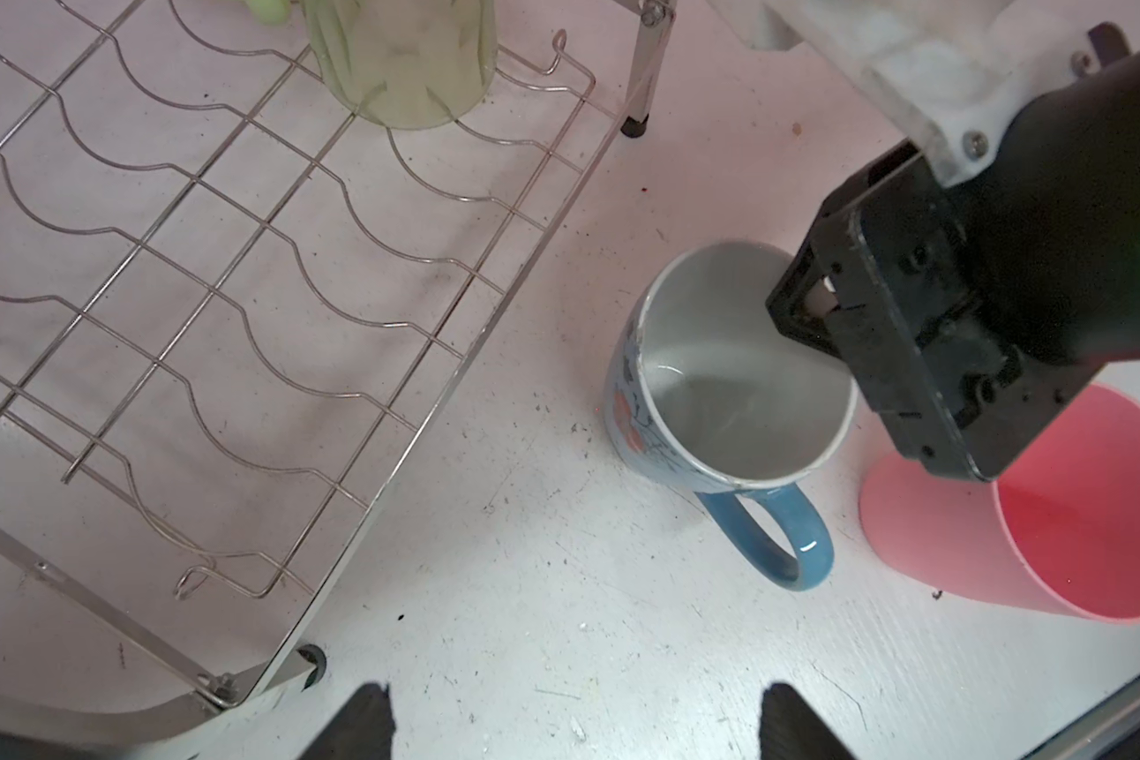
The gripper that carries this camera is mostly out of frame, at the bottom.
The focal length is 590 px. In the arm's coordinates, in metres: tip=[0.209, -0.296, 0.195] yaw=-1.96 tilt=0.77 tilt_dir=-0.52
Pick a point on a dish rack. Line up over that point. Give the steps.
Dish rack: at (167, 289)
Going straight down, the gripper lands at: (517, 633)
Offset right in the picture ~ -0.175 m
Offset up in the picture ~ 0.149 m
Picture right, in the arm's axes = (cos(yaw), sin(yaw)) = (cos(-1.96), sin(-1.96)) = (-0.379, -0.925)
Picture up, in the arm's axes = (-sin(yaw), cos(yaw)) = (0.925, -0.379)
Move = offset right * picture right + offset up * picture up = -0.175 * (-0.379, -0.925) + 0.149 * (0.925, -0.379) = (0.204, 0.105) m
Target = tip + move = (0.209, -0.296) + (0.204, 0.105) = (0.413, -0.191) m
Length of the move = sqrt(0.204**2 + 0.105**2) = 0.229 m
Already lined up (within 0.02 m)? 0.229 >= 0.02, so no
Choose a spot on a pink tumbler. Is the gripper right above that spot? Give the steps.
Pink tumbler: at (1073, 536)
Going straight down, the gripper lands at: (517, 633)
Offset right in the picture ~ 0.231 m
Offset up in the picture ~ 0.036 m
Picture right, in the arm's axes = (cos(yaw), sin(yaw)) = (cos(-1.96), sin(-1.96)) = (-0.379, -0.925)
Picture up, in the arm's axes = (-sin(yaw), cos(yaw)) = (0.925, -0.379)
Move = offset right * picture right + offset up * picture up = 0.231 * (-0.379, -0.925) + 0.036 * (0.925, -0.379) = (-0.054, -0.227) m
Target = tip + move = (0.209, -0.296) + (-0.054, -0.227) = (0.155, -0.523) m
Length of the move = sqrt((-0.054)**2 + (-0.227)**2) = 0.233 m
Lined up (within 0.02 m)? 0.233 >= 0.02, so no
